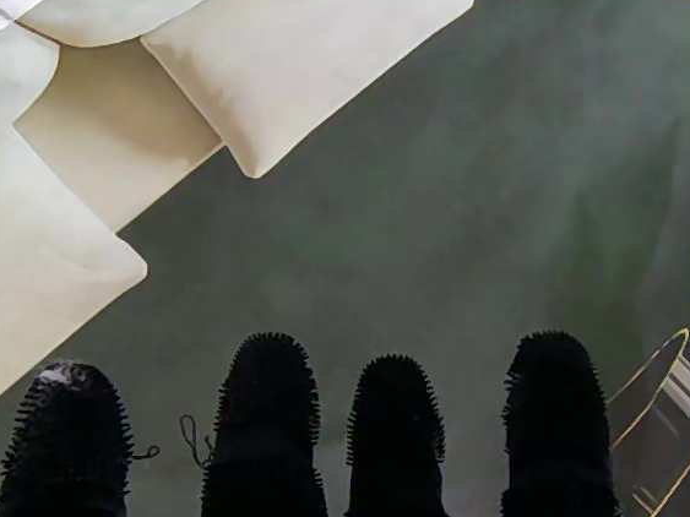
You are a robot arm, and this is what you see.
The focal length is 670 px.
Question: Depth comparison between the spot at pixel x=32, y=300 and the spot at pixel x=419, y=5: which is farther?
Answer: It would be the spot at pixel x=419, y=5.

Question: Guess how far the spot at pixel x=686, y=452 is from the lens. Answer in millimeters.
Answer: 731 mm, roughly.

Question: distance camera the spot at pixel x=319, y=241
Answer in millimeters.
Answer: Looks like 640 mm.

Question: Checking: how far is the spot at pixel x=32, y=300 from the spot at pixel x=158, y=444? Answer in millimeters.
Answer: I get 149 mm.

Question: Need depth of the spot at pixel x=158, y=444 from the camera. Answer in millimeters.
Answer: 549 mm.

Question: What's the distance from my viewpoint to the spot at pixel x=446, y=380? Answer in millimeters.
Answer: Roughly 682 mm.

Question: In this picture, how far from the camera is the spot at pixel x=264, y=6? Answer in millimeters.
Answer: It's roughly 621 mm from the lens.

